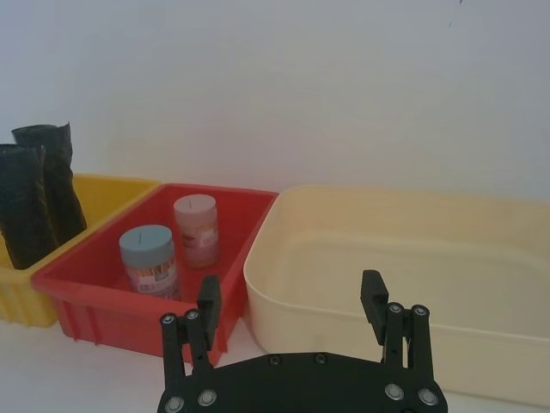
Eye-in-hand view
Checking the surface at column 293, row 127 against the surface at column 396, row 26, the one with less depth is the surface at column 396, row 26.
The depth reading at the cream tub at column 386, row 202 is 43.9 cm.
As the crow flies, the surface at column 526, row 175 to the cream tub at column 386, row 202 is 17.1 cm.
